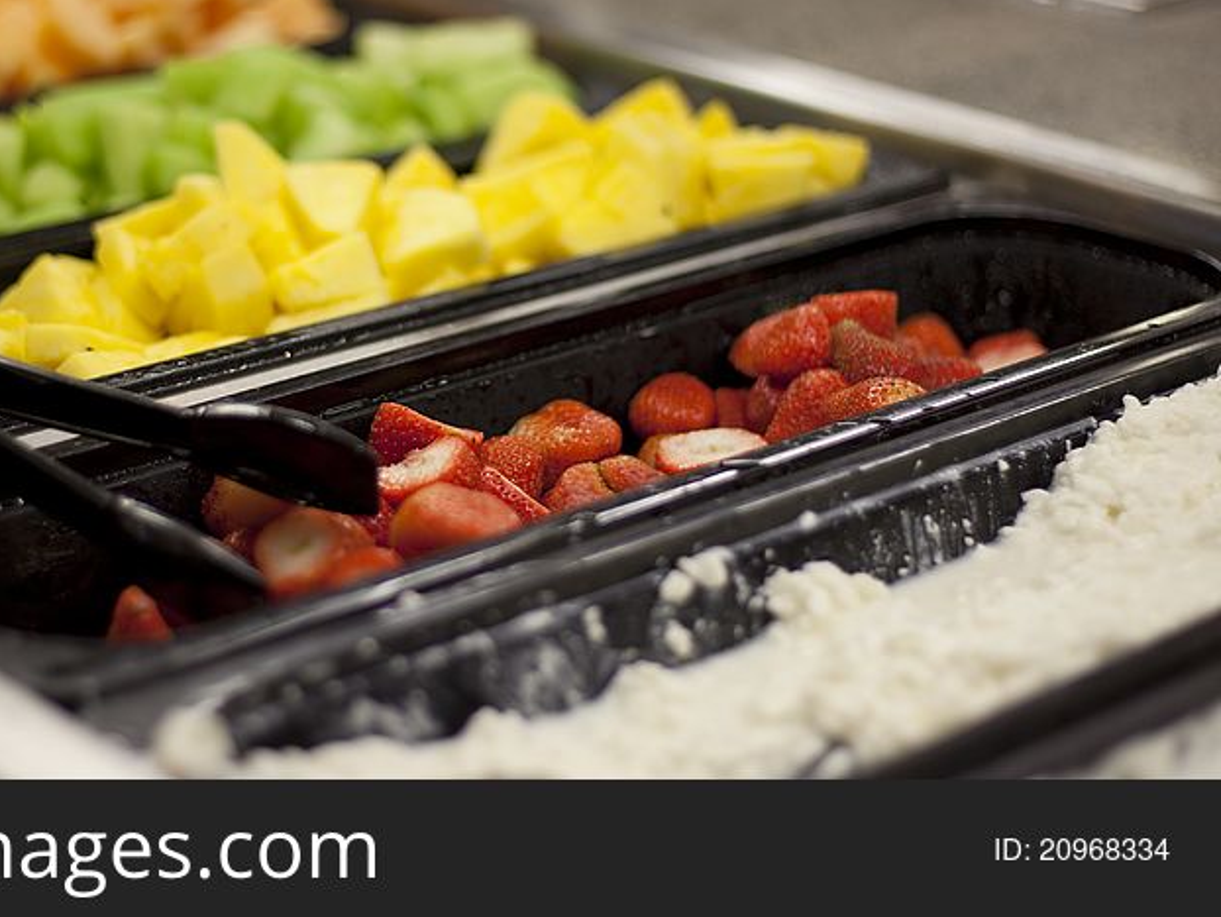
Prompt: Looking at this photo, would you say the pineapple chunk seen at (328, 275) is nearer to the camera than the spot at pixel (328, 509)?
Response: no

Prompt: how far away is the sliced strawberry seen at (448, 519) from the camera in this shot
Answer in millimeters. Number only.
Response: 741

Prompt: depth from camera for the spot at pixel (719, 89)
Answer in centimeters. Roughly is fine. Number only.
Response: 107

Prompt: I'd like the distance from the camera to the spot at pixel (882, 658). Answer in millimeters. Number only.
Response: 693

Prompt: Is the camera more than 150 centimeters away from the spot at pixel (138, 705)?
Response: no

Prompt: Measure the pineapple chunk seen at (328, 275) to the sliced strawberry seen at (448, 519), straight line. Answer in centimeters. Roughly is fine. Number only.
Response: 17

